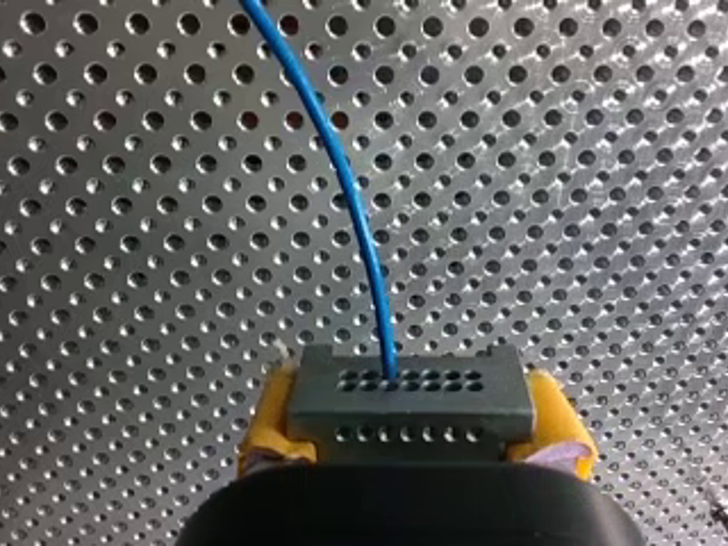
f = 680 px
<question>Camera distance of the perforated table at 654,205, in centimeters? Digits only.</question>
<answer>34.9</answer>
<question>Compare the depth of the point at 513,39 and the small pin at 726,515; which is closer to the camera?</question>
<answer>point at 513,39</answer>
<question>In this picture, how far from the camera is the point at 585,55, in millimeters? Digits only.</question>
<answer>308</answer>
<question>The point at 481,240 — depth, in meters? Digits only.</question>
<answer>0.351</answer>
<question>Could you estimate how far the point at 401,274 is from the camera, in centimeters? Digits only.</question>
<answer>35.8</answer>
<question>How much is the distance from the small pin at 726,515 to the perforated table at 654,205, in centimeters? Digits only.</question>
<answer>27.3</answer>
